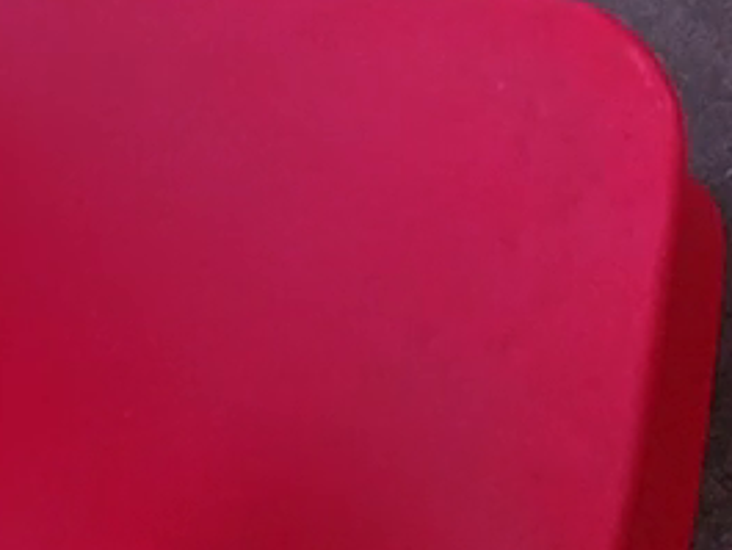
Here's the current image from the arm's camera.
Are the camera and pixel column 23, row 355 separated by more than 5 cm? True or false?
true
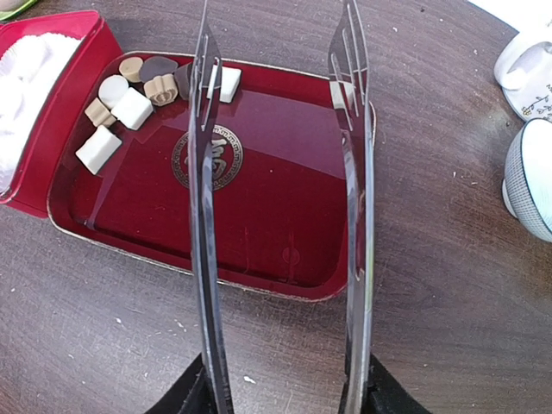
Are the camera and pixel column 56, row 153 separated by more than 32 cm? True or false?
false
